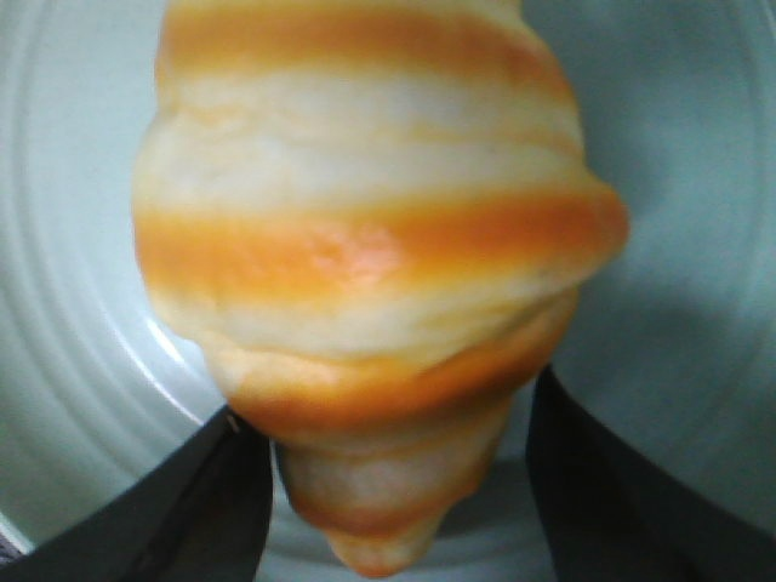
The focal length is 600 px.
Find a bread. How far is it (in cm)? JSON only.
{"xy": [376, 218], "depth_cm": 7.4}
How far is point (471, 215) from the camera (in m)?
0.077
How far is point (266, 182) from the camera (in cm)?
7.7
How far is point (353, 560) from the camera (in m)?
0.106
